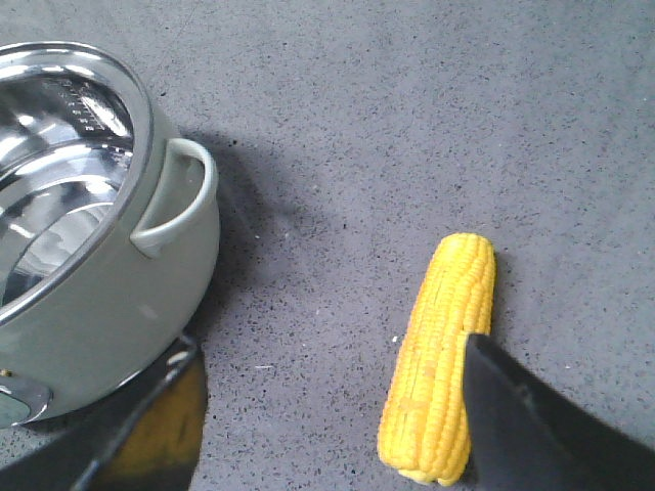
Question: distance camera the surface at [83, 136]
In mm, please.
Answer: 409 mm

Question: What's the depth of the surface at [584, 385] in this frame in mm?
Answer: 314 mm

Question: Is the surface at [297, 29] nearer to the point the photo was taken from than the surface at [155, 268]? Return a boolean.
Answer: false

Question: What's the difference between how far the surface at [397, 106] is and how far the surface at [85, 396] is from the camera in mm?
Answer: 151 mm

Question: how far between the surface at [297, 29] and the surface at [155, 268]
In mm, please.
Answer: 361 mm

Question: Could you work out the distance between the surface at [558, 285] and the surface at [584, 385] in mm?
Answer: 68 mm

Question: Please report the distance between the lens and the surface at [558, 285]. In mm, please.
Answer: 351 mm

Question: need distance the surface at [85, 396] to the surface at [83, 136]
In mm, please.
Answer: 209 mm

